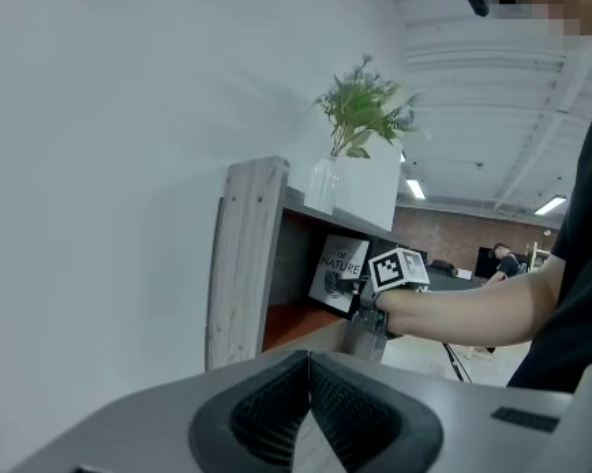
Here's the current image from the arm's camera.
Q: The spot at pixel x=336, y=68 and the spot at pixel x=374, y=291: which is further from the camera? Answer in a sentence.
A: The farther one is the spot at pixel x=336, y=68.
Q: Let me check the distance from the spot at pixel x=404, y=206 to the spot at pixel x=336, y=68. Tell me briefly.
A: ~481.9 cm
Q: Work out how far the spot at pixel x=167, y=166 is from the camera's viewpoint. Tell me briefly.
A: 25.7 cm from the camera.
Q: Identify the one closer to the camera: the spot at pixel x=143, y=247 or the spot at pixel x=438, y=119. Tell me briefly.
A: The spot at pixel x=143, y=247.
